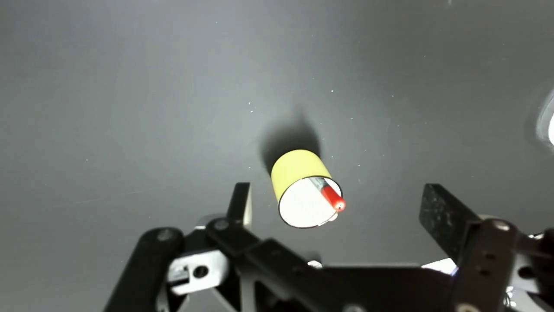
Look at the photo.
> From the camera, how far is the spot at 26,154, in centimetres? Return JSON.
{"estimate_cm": 42}
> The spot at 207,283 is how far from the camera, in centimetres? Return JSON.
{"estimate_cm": 12}
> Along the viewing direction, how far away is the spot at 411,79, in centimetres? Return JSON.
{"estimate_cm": 48}
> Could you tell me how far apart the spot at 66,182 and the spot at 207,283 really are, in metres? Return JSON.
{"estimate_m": 0.43}
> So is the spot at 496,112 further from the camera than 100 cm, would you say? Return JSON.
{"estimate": false}
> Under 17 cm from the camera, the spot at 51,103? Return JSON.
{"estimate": false}
